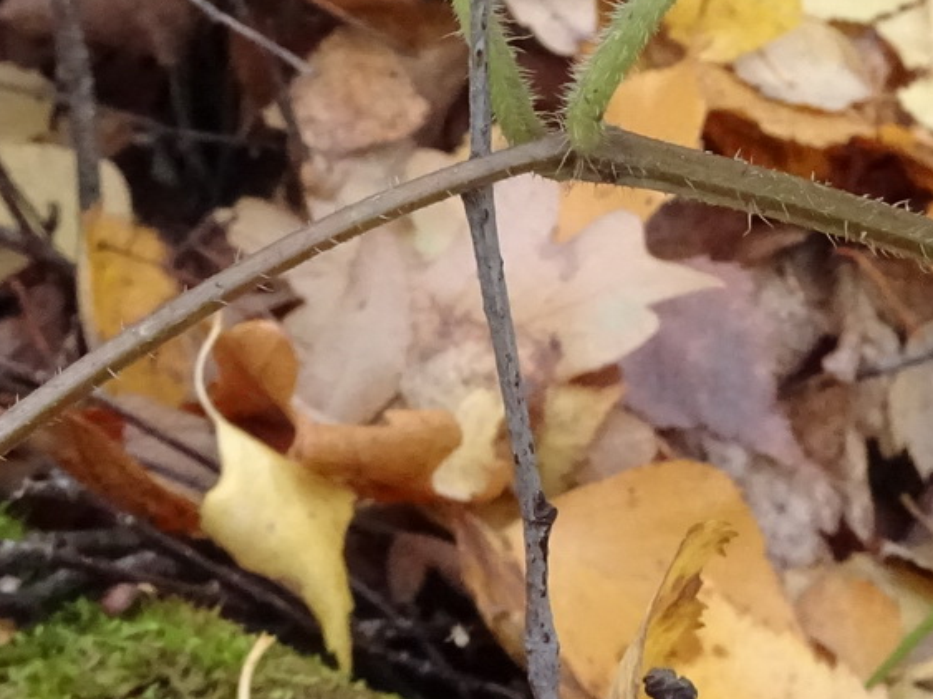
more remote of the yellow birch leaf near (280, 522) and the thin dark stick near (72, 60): thin dark stick
